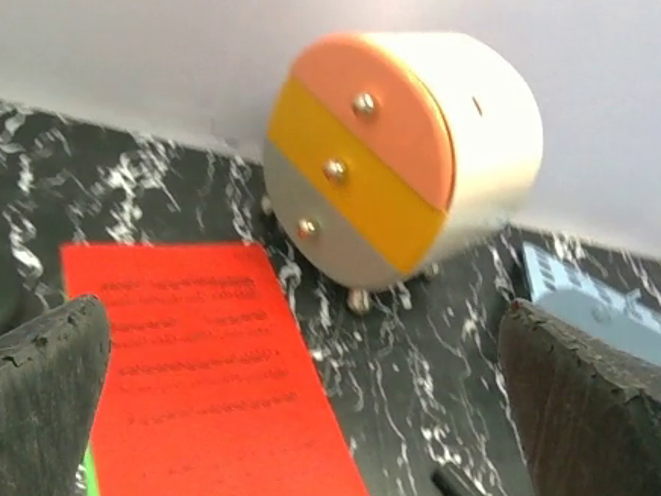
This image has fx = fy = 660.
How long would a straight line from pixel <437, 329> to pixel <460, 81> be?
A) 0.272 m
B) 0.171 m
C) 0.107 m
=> A
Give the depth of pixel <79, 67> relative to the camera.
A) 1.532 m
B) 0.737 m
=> B
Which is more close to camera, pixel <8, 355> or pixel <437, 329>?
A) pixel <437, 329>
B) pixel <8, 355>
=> B
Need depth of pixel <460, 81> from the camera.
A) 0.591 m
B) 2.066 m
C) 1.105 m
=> A
